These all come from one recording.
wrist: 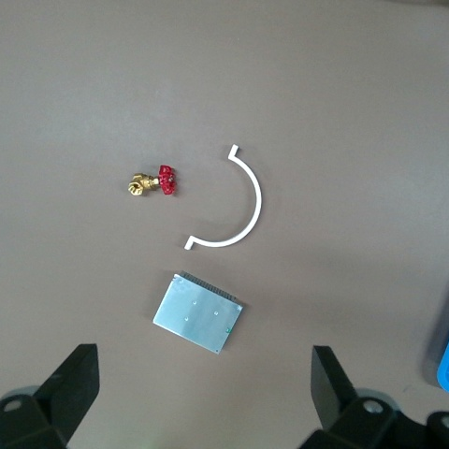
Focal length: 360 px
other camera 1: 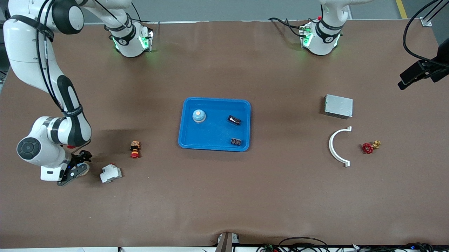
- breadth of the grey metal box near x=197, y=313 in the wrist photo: 13.4 cm
